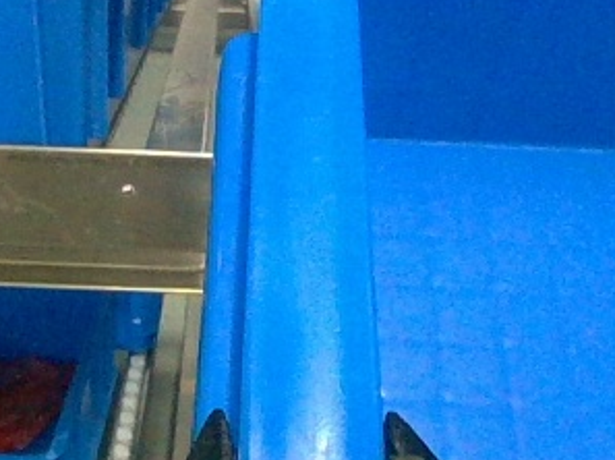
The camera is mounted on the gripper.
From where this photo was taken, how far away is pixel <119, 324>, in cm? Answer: Maybe 123.6 centimeters.
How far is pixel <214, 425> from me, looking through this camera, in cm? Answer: About 9.0 centimeters.
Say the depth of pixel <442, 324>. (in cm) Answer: About 27.6 centimeters.
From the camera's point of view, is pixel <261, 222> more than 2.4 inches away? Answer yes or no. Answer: yes
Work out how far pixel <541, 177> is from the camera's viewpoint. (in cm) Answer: Estimated at 31.2 centimeters.
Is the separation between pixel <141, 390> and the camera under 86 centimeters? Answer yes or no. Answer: no
